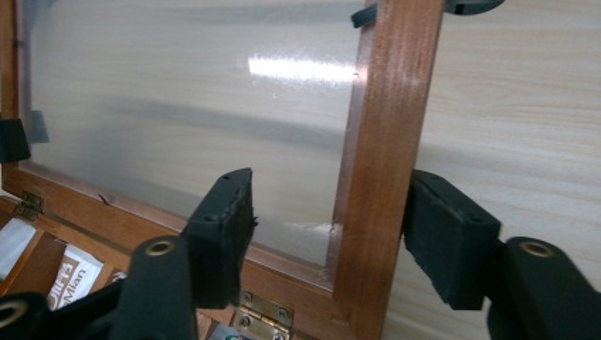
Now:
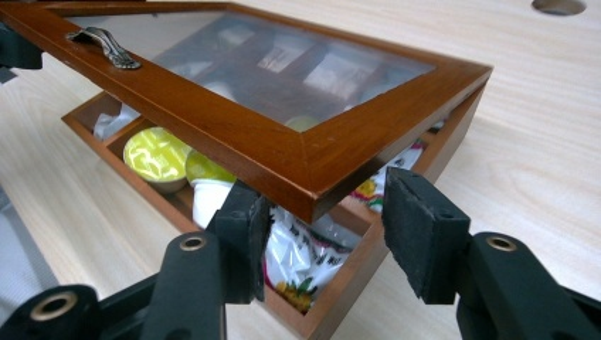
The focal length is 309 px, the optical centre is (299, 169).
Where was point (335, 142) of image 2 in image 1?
moved
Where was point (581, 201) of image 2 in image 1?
out of view
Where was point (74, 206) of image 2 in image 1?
out of view
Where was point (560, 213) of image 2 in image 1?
out of view
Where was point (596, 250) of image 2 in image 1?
out of view
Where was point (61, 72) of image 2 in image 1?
out of view
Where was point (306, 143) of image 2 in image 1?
moved
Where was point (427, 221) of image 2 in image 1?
on the gripper
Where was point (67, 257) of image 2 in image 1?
out of view
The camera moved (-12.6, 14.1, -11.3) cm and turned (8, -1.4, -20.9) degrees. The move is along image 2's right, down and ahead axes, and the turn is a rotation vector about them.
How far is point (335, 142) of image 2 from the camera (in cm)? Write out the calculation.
Same point in image 1: it moved, so can't triangulate
Estimated depth: about 8.9 cm
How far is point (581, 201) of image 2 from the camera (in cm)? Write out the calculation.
Same point in image 1: out of view, so can't triangulate
Estimated depth: about 19.7 cm
